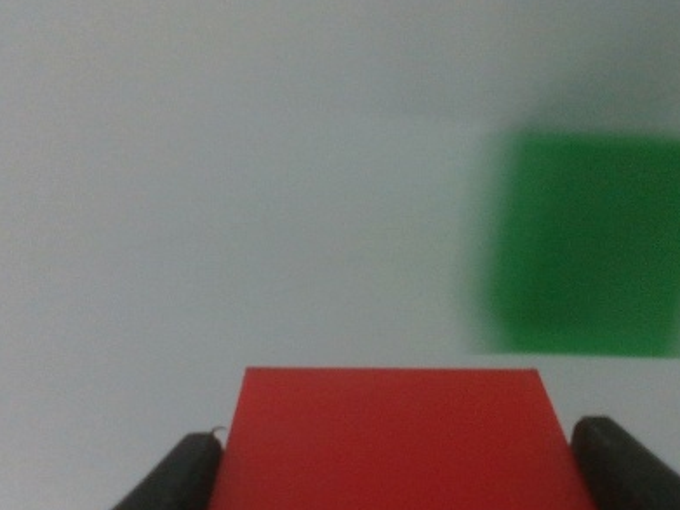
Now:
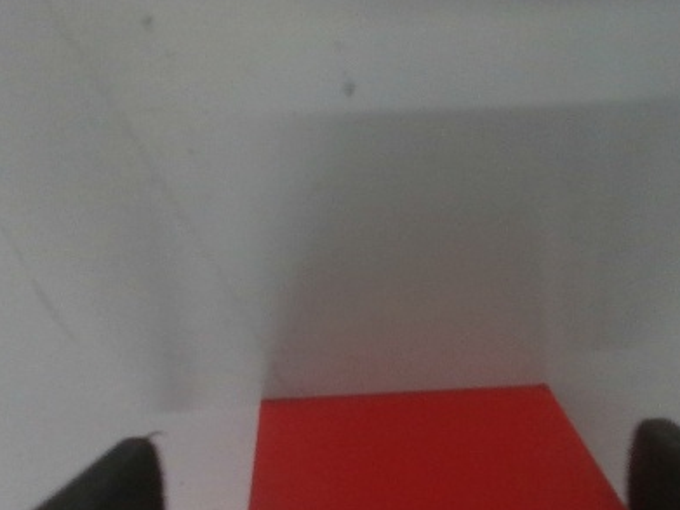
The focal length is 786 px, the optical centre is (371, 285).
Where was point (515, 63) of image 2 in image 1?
out of view
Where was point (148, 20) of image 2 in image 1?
out of view
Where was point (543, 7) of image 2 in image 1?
out of view
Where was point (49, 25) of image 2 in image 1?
out of view
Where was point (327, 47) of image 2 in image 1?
out of view
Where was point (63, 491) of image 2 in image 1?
on the gripper
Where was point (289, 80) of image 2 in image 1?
out of view
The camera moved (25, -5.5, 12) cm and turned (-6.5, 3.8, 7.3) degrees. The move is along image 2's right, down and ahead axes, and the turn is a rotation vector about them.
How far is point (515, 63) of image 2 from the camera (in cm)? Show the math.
In image 1: out of view, so can't triangulate
Estimated depth ~ 12.6 cm
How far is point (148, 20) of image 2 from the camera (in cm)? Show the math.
In image 1: out of view, so can't triangulate
Estimated depth ~ 11.7 cm
